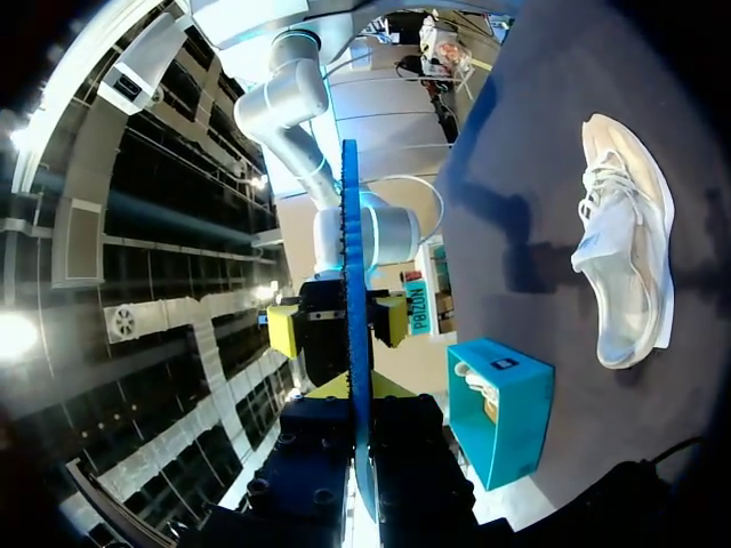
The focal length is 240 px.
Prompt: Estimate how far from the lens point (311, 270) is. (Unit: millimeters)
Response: 2316

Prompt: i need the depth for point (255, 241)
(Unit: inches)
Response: 231.0

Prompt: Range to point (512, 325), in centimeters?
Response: 52.5

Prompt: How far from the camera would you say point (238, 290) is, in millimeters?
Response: 5320

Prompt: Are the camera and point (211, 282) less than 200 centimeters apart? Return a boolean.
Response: False

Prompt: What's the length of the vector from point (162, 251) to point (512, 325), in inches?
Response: 194.6

